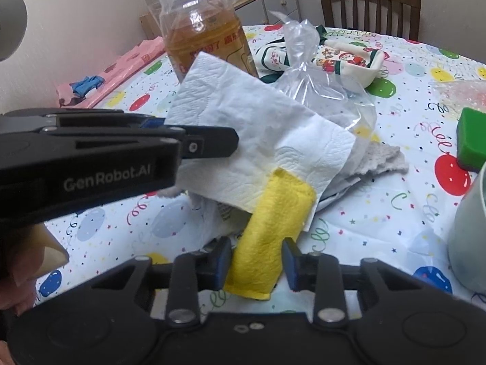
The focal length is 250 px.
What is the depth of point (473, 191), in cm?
11.3
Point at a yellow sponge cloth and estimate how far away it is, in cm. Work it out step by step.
Position in the image: (286, 200)
Edge pixels: (242, 296), (297, 178)
Apparent size = √((297 − 242)² + (296 − 178)²) = 130 px
True size ≈ 8.9 cm
Distance = focal length × true size ÷ apparent size = 250 × 8.9 ÷ 130 = 17.1 cm
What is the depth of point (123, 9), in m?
0.639
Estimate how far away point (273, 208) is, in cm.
15.9
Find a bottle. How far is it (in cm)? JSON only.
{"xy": [197, 20], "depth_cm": 14.9}
